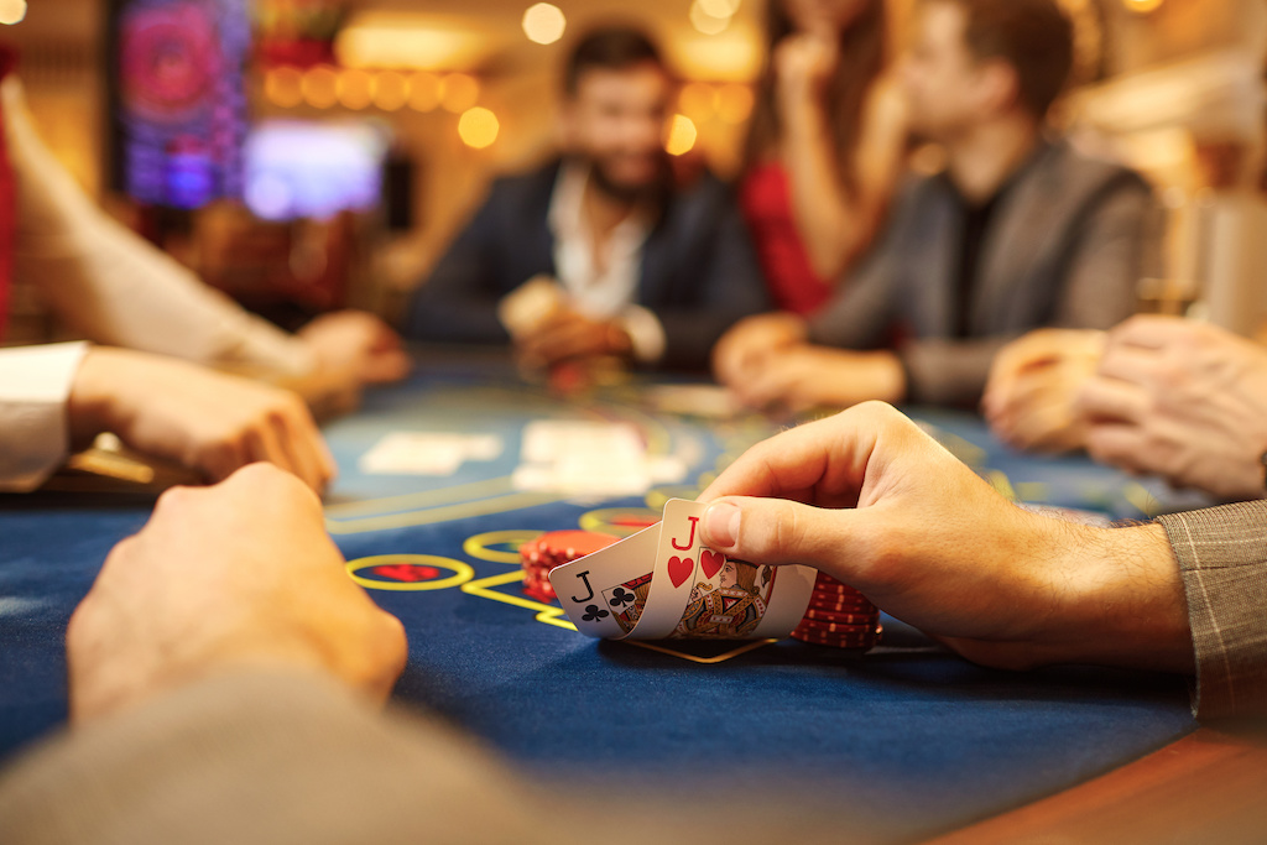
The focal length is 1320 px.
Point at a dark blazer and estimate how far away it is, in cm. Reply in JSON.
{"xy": [668, 280], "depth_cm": 203.0}
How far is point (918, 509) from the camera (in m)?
0.553
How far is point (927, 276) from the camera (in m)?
1.547
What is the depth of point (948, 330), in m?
1.533
